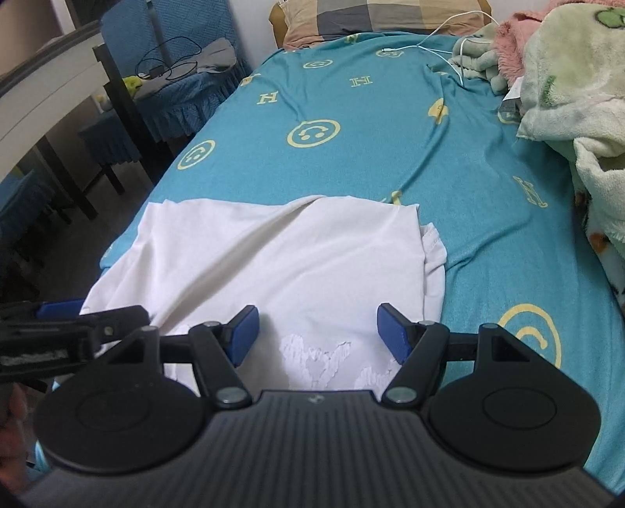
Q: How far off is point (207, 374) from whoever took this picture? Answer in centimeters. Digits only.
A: 6.5
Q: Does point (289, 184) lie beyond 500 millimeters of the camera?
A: nope
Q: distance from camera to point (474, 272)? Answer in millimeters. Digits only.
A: 212
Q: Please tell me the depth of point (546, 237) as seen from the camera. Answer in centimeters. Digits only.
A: 23.4
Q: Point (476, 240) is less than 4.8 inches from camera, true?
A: nope
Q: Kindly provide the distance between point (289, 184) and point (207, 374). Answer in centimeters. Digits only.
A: 28.5
